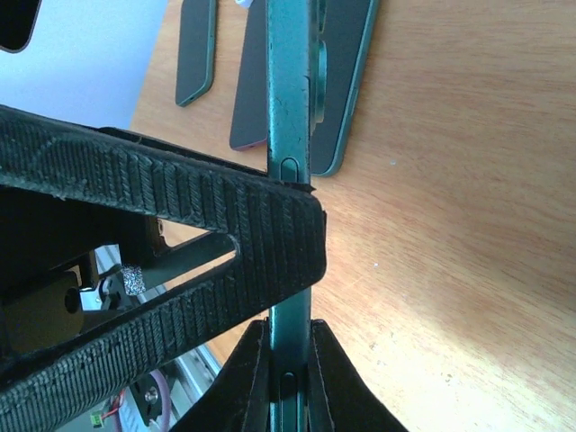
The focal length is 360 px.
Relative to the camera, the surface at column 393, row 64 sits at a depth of 8.6 inches.
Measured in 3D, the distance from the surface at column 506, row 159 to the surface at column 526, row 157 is 0.3 inches.
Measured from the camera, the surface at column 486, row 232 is 6.6 inches away.
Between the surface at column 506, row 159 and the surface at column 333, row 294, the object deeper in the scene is the surface at column 333, row 294.
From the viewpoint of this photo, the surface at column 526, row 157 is 6.3 inches away.
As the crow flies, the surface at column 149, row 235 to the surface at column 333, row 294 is 5.0 inches.
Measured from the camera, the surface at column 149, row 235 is 5.6 inches away.
